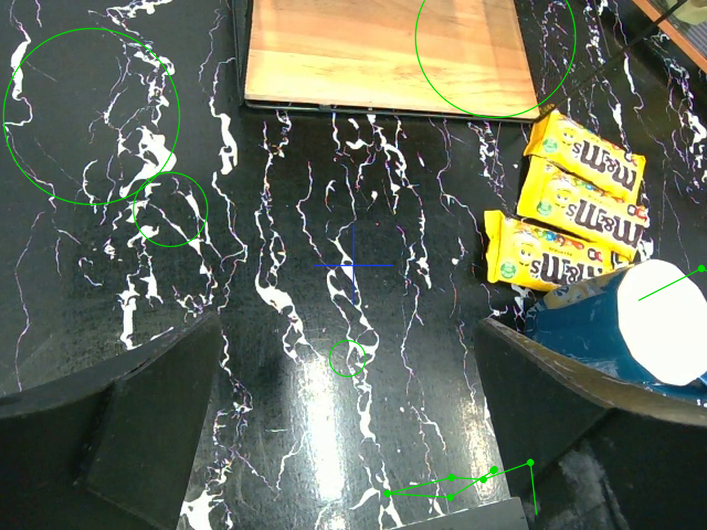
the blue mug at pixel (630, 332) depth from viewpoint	27.0 centimetres
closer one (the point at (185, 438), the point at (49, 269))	The point at (185, 438)
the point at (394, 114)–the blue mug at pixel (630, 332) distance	25.7 centimetres
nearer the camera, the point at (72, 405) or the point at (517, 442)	The point at (72, 405)
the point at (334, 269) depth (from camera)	34.1 centimetres
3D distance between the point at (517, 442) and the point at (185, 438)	8.9 centimetres
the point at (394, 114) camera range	39.0 centimetres
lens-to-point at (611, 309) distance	27.6 centimetres
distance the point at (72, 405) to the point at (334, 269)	27.6 centimetres
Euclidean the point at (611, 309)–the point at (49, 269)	37.0 centimetres
